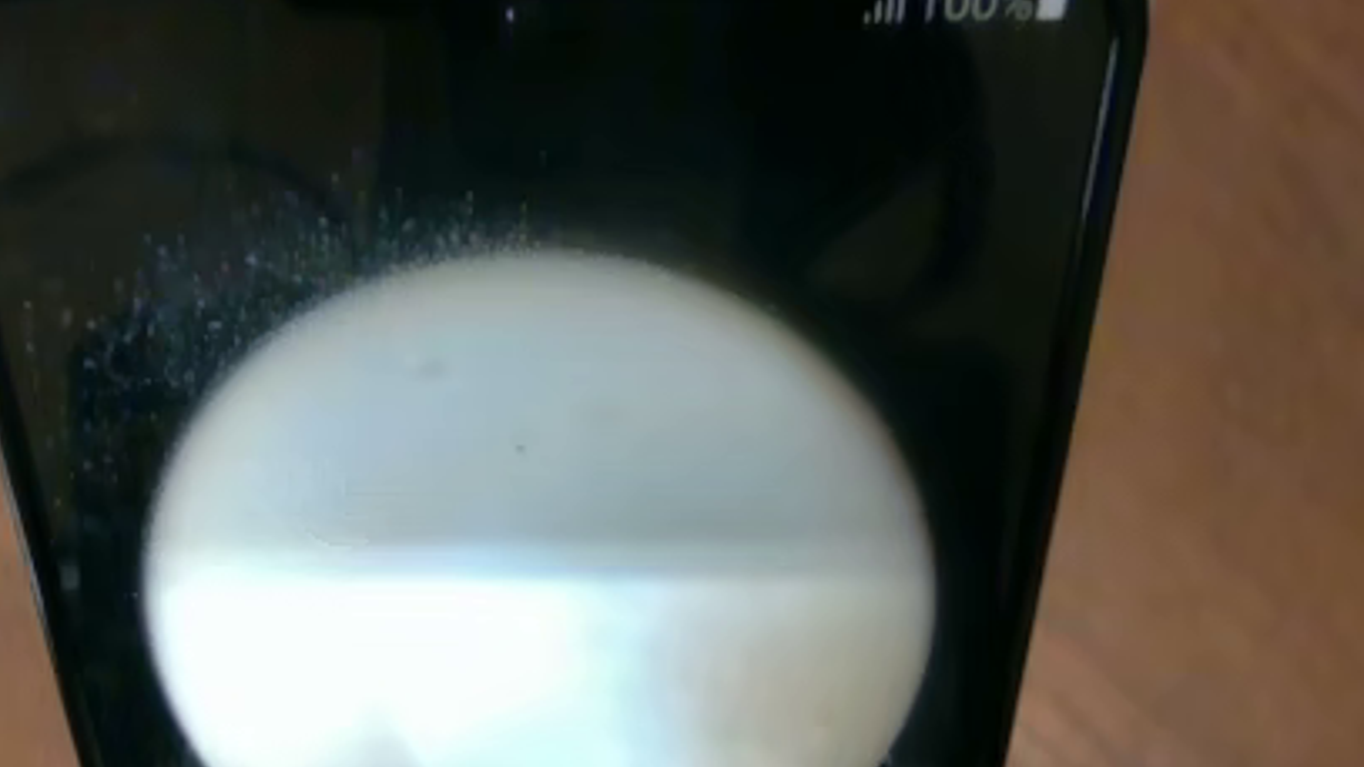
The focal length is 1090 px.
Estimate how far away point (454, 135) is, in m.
0.065
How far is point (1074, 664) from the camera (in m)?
0.314
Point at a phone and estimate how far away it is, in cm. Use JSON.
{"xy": [249, 118], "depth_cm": 6.5}
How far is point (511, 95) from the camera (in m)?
0.064
